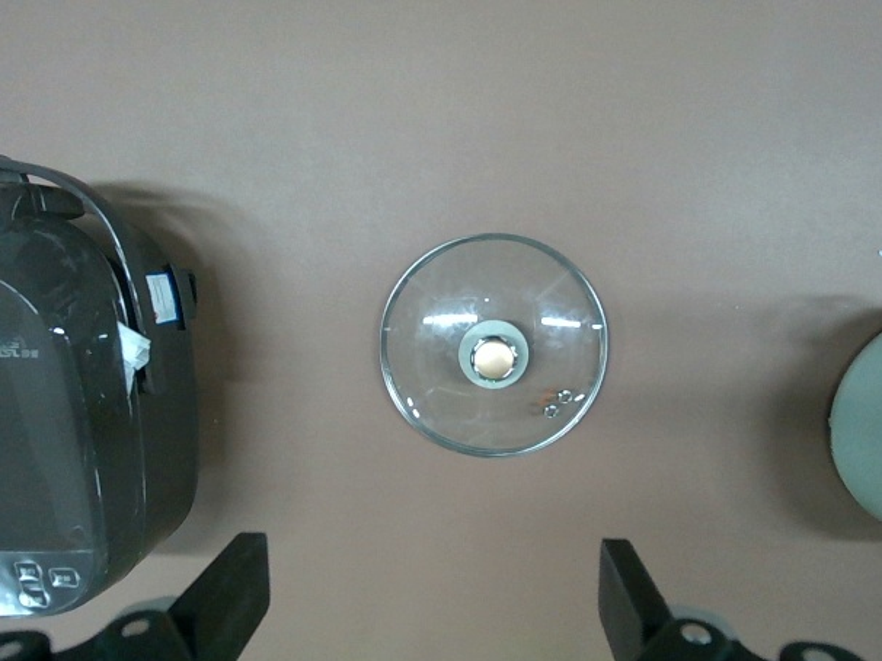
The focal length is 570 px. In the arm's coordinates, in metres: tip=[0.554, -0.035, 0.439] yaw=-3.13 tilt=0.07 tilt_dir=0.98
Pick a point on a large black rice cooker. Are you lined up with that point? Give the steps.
Large black rice cooker: pixel (74, 438)
Going straight down, the gripper lands at: (475, 361)
Gap right in the image ≈ -0.306 m
Gap up in the image ≈ -0.034 m
Image right, in the arm's axes = (cos(yaw), sin(yaw)) = (cos(-3.13), sin(-3.13)) = (-1.000, -0.012)
Image up, in the arm's axes = (-sin(yaw), cos(yaw)) = (0.012, -1.000)
Move = gap right · image right + gap up · image up = -0.306 · (-1.000, -0.012) + (-0.034) · (0.012, -1.000) = (0.306, 0.038) m
New position = tip + move = (0.554, -0.035) + (0.306, 0.038) = (0.860, 0.003) m
Length of the move = √(0.306² + 0.038²) = 0.308 m
Lined up (within 0.02 m)? 0.308 ≥ 0.02, so no
